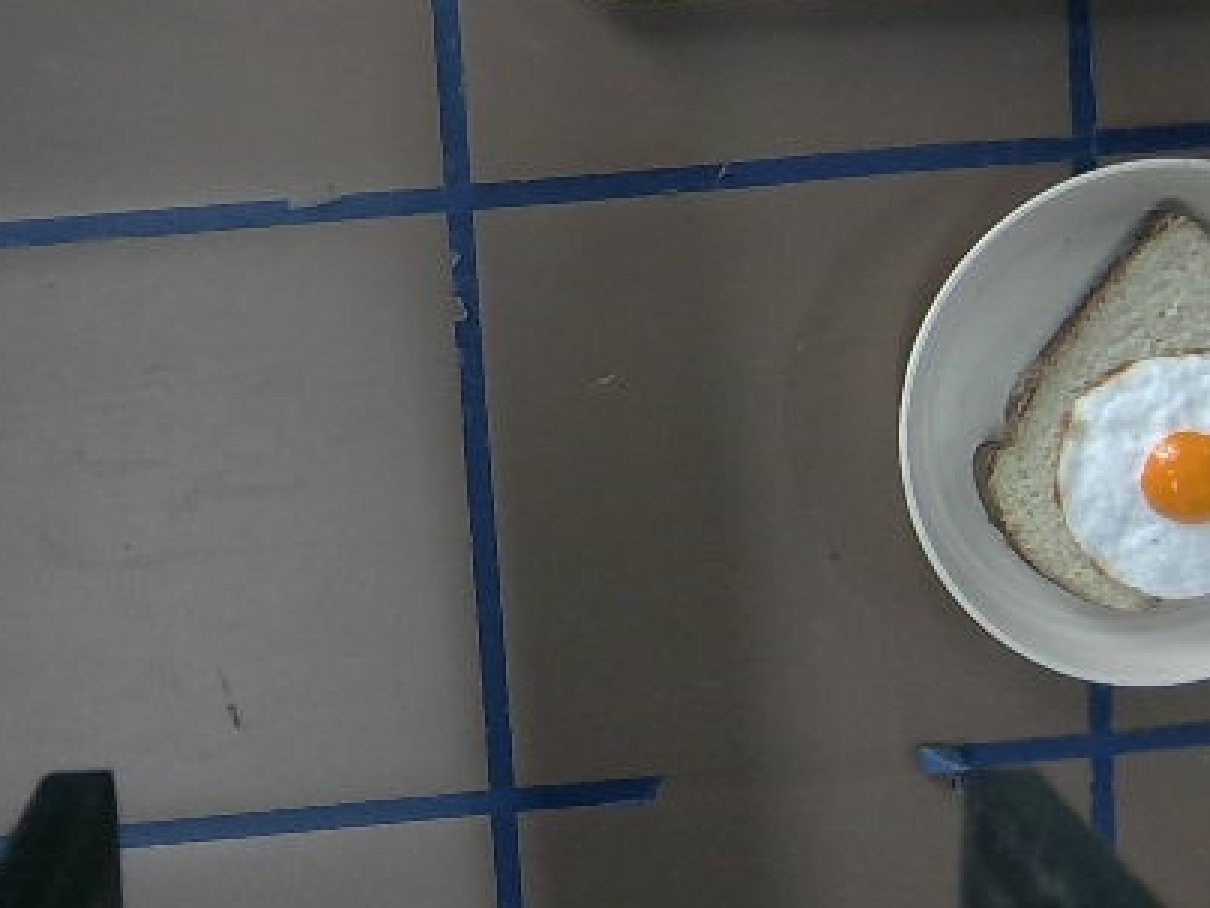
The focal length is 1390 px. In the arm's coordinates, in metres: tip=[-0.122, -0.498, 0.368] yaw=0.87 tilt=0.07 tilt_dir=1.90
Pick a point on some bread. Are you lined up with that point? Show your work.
Bread: pixel (1175, 295)
Going straight down, the gripper lands at: (426, 411)
Offset right in the picture ~ 0.277 m
Offset up in the picture ~ 0.040 m
Picture right, in the arm's axes = (cos(yaw), sin(yaw)) = (cos(0.87), sin(0.87)) = (0.645, 0.764)
Picture up, in the arm's axes = (-sin(yaw), cos(yaw)) = (-0.764, 0.645)
Move = offset right * picture right + offset up * picture up = 0.277 * (0.645, 0.764) + 0.040 * (-0.764, 0.645) = (0.148, 0.237) m
Target = tip + move = (-0.122, -0.498) + (0.148, 0.237) = (0.026, -0.261) m
Length of the move = sqrt(0.148**2 + 0.237**2) = 0.279 m
Lined up (within 0.02 m)? 0.279 >= 0.02, so no
